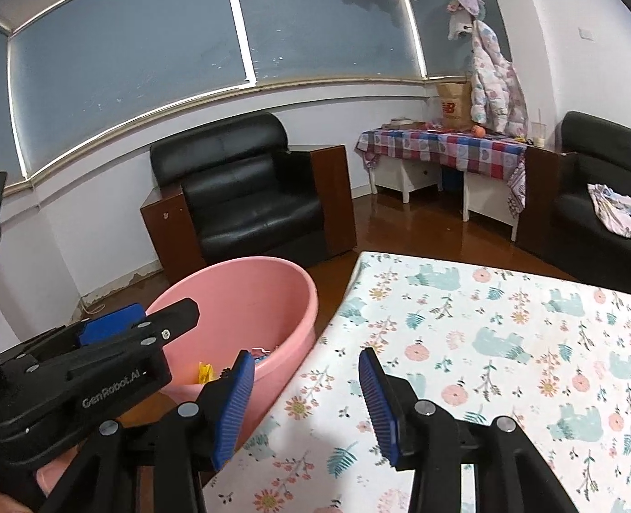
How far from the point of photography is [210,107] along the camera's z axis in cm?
144.5

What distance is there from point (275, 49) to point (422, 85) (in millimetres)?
1364

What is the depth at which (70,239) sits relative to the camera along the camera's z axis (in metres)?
1.293

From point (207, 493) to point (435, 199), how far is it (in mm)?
2161

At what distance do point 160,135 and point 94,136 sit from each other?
450 mm

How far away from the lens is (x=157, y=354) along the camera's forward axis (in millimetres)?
92

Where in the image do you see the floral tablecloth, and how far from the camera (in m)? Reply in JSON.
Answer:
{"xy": [515, 341], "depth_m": 0.221}

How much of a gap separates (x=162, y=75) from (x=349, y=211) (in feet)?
4.584

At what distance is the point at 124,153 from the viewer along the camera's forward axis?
1297 millimetres

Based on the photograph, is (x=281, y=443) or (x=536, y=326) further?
(x=536, y=326)

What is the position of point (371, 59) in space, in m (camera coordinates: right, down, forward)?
(0.445, -1.580, 1.798)

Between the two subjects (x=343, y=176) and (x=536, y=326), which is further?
(x=343, y=176)

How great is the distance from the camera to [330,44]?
162.0 cm

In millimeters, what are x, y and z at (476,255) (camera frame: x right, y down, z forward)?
(804, -21, 1235)

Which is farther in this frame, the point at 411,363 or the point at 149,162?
the point at 149,162

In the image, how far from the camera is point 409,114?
2142mm

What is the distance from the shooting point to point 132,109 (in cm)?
124.1

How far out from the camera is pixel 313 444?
7.03 inches
